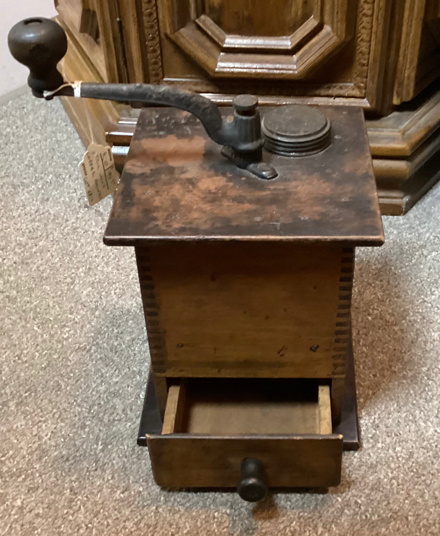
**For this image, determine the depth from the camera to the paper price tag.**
26.1 inches

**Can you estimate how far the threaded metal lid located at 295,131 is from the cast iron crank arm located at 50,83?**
6.5 inches

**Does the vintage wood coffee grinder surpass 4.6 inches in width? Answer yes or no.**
yes

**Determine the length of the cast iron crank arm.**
7.5 inches

